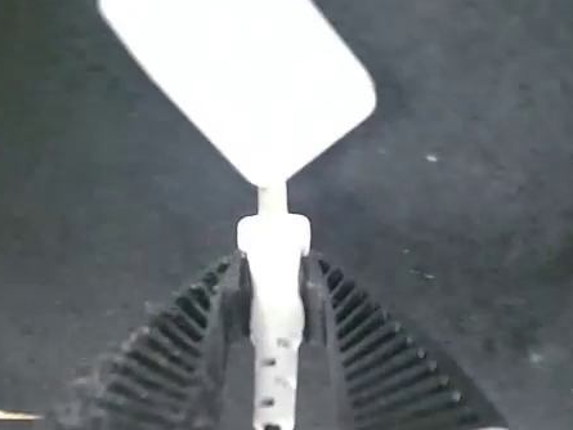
Q: I want to know how far the spot at (389, 63) is from the camera. Use inches. Answer in JSON.
A: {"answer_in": 5.0}
Q: Give me the depth of the spot at (531, 278). Use inches. Answer in JSON.
A: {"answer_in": 6.0}
Q: Which of these is closer to the viewer: the spot at (567, 313) or the spot at (67, 94)? Answer in JSON.
A: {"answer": "spot at (67, 94)"}
Q: So how far away from us is the spot at (498, 250) in this picture? Use inches. Answer in JSON.
A: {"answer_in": 5.8}
Q: Say the depth of the spot at (504, 193). Use inches. Answer in JSON.
A: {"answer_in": 5.5}
Q: how far away is the spot at (496, 254) from the camera in this shot
Use inches. Answer in JSON.
A: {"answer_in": 5.9}
